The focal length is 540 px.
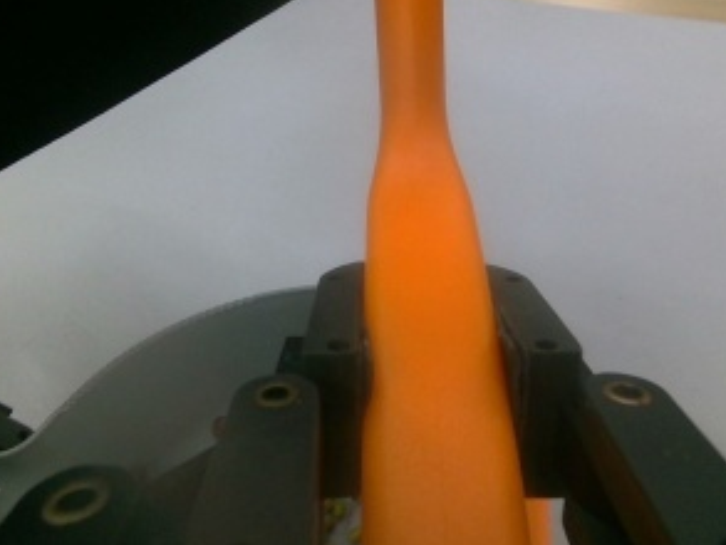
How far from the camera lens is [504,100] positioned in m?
0.31

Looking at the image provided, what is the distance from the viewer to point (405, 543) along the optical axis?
6.7cm

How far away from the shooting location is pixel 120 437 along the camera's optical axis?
0.554 ft

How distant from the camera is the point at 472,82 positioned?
325 millimetres

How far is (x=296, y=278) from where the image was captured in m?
0.24

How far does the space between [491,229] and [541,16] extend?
0.21 m

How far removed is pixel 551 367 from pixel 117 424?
14.3cm

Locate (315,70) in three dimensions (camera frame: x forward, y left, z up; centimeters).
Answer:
(37.6, 3.3, 14.1)

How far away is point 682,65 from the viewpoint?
0.966ft

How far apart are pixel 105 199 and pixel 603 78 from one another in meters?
0.29

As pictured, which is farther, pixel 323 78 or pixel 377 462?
pixel 323 78

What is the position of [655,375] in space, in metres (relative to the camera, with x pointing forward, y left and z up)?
(0.176, -0.097, -0.034)

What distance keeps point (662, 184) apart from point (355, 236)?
5.46 inches

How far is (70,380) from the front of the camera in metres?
0.23

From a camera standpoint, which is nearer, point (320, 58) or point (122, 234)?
point (122, 234)

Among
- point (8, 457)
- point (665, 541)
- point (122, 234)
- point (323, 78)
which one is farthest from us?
point (323, 78)

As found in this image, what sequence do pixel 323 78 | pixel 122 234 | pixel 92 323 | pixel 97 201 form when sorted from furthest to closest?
pixel 323 78 → pixel 97 201 → pixel 122 234 → pixel 92 323

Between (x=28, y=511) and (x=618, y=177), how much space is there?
0.823 ft

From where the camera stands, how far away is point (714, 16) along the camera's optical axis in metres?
0.35

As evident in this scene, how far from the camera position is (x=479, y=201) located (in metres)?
0.25

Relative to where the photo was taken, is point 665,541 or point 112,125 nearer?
point 665,541

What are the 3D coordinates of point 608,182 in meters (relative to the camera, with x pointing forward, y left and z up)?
(0.243, -0.112, 0.041)

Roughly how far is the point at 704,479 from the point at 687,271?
17.3 centimetres
